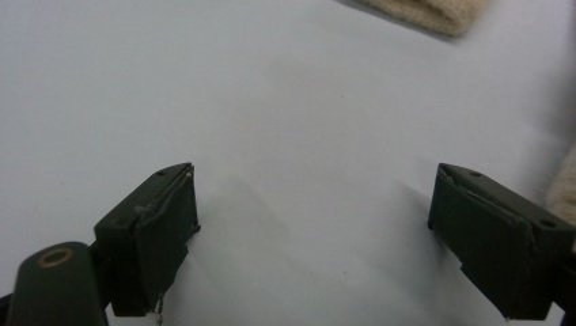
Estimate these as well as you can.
**Question:** Where along the depth axis is the surface at column 372, row 78, counting from the camera?
**Answer:** Roughly 13.3 cm

**Question:** Where along the depth axis is the surface at column 557, row 139, counting from the camera?
**Answer:** Roughly 11.8 cm

**Question:** Where along the depth axis is the surface at column 30, row 132, counting from the camera?
**Answer:** Roughly 12.2 cm

**Question:** Where along the depth axis is the surface at column 106, row 150, counting from the camera?
**Answer:** Roughly 11.8 cm

**Question:** Where along the depth axis is the surface at column 319, row 29, counting from the camera?
**Answer:** Roughly 14.9 cm

**Question:** Where along the depth axis is the surface at column 436, row 61, counting from the camera?
**Answer:** Roughly 13.8 cm

